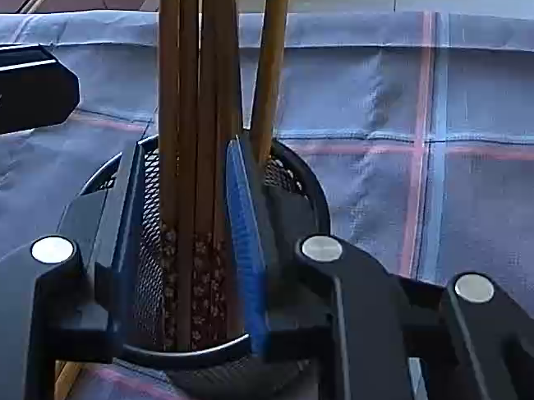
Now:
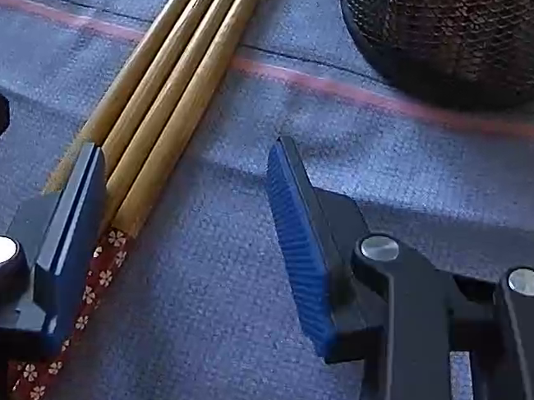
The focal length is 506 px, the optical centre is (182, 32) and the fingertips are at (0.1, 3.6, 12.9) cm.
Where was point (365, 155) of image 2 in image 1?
out of view
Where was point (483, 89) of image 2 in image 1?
[237, 392]
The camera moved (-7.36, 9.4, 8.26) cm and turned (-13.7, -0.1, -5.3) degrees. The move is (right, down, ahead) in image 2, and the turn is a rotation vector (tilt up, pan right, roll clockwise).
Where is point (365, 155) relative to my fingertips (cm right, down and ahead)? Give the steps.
Same point in image 1: out of view, so can't triangulate
Depth by eye ≈ 12.2 cm
Right of the camera ≈ 4.7 cm
Down from the camera ≈ 3.2 cm
Offset = (right, down, depth) - fingertips = (4.7, 3.2, 12.2) - (0.1, 3.6, 12.9) = (4.6, -0.4, -0.7) cm
Would the fingertips close on that exact spot? maybe
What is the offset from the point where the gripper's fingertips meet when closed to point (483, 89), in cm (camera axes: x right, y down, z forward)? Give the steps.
Same point in image 1: (237, 392)
Lens distortion: too large to triangulate
Depth by eye ≈ 11.7 cm
Right of the camera ≈ 8.0 cm
Down from the camera ≈ 1.5 cm
Offset = (right, down, depth) - fingertips = (8.0, 1.5, 11.7) - (0.1, 3.6, 12.9) = (7.9, -2.1, -1.2) cm
Would the fingertips close on that exact spot? no
